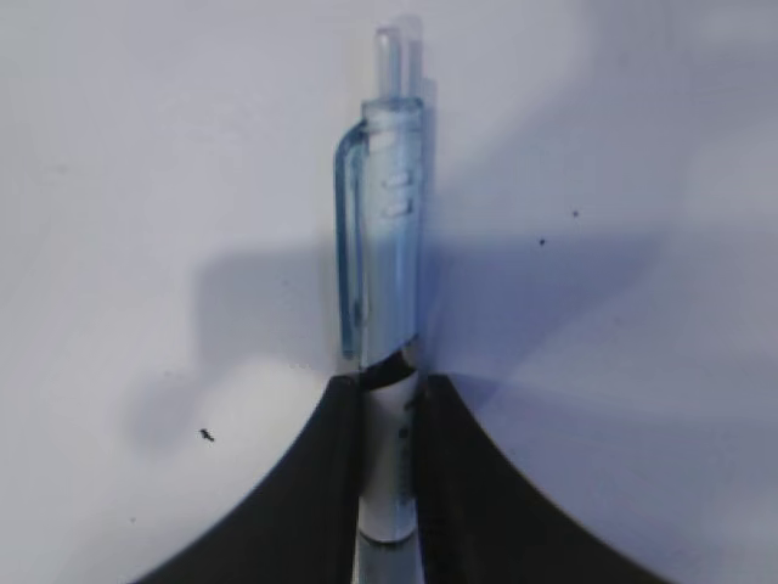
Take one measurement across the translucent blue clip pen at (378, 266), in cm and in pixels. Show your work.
True span ≈ 9.3 cm
Edge pixels: (378, 29), (378, 542)
Span in the image = 542 − 29 = 513 px
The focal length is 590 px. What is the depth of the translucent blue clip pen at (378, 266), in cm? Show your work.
Distance = focal length × true span ÷ span in the image = 590 × 9.3 ÷ 513 = 10.7 cm
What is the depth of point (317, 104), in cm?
10.8
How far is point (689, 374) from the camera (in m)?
0.11
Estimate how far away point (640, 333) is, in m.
0.11
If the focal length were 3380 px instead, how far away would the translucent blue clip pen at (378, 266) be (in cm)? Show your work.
Distance = focal length × true span ÷ span in the image = 3380 × 9.3 ÷ 513 = 61.3 cm
